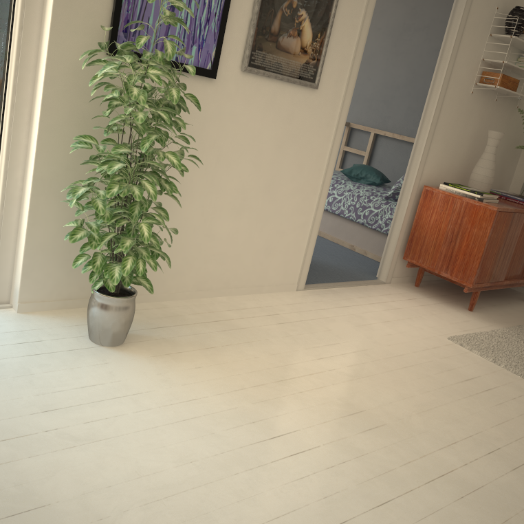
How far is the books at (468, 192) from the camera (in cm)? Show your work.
Endpoints: (439, 186), (497, 199)
True size ≈ 39.5 cm
Size in the image = √((497 − 439)² + (199 − 186)²) = 59 px
Focal length ≈ 610 px
Depth = focal length × true size / size in the image = 610 × 39.5 / 59 = 408.4 cm
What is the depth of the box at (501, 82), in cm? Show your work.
Endpoints: (480, 76), (518, 84)
True size ≈ 27.0 cm
Size in the image = √((518 − 480)² + (84 − 76)²) = 39 px
Depth = focal length × true size / size in the image = 610 × 27.0 / 39 = 422.3 cm
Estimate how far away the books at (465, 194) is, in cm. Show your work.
Endpoints: (439, 187), (498, 200)
True size ≈ 40.1 cm
Size in the image = √((498 − 439)² + (200 − 187)²) = 60 px
Depth = focal length × true size / size in the image = 610 × 40.1 / 60 = 407.7 cm
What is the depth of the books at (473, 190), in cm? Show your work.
Endpoints: (442, 183), (497, 198)
True size ≈ 37.8 cm
Size in the image = √((497 − 442)² + (198 − 183)²) = 57 px
Depth = focal length × true size / size in the image = 610 × 37.8 / 57 = 404.5 cm
